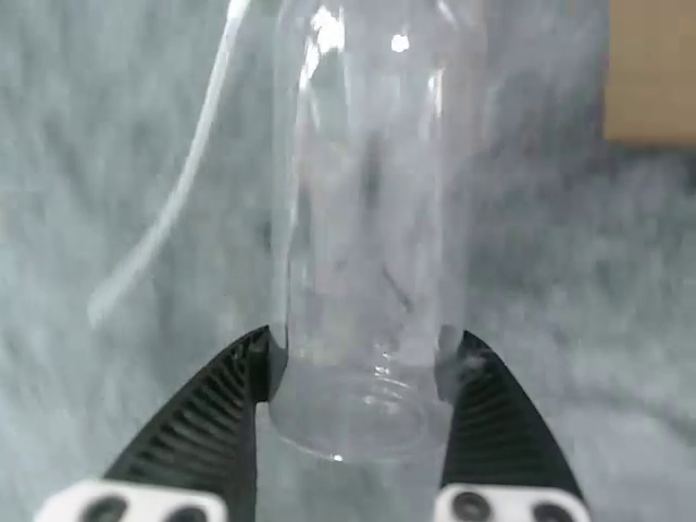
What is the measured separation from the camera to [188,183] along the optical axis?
0.483 ft

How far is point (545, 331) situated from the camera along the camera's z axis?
5.60 inches

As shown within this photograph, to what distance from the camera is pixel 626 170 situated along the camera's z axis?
5.09 inches

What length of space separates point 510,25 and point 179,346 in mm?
137

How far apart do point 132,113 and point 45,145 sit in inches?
1.29

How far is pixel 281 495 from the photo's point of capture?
17.3 centimetres

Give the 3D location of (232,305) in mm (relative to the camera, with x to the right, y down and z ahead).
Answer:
(-40, 14, 155)

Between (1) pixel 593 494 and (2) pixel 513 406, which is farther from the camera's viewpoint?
(1) pixel 593 494

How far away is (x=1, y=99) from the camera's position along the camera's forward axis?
0.152 m

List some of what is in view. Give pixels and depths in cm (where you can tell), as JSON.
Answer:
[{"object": "thin spray-top dip tube", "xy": [164, 218], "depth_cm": 15.2}, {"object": "clear bottle", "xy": [364, 208]}]

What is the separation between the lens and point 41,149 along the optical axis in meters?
0.153

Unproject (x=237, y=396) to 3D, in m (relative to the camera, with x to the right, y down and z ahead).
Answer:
(-0.025, 0.028, 0.103)

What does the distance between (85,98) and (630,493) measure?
20.3 centimetres

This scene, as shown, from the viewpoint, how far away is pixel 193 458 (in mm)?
86

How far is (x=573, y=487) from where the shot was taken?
0.265 ft

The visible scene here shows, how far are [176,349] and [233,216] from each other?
5.0 cm

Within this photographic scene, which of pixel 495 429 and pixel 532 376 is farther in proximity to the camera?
pixel 532 376
